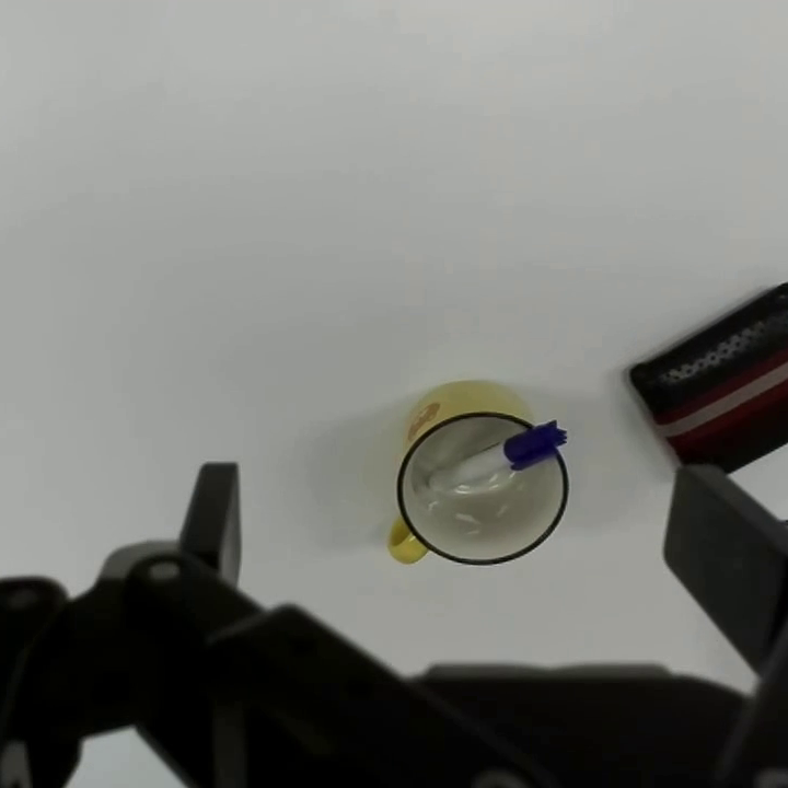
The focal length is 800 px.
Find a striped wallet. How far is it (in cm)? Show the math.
Location: (748, 377)
Endpoints: (709, 325), (777, 448)
Size in pixels = sqrt((777 - 709)^2 + (448 - 325)^2) = 141 px
True size ≈ 8.6 cm
Depth = focal length * true size / size in pixels = 800 * 8.6 / 141 = 48.8 cm
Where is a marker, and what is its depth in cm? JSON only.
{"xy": [505, 458], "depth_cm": 46.4}
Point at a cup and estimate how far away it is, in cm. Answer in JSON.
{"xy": [484, 533], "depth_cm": 48.2}
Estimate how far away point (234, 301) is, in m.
0.528
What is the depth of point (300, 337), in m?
0.532
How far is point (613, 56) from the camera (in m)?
0.456
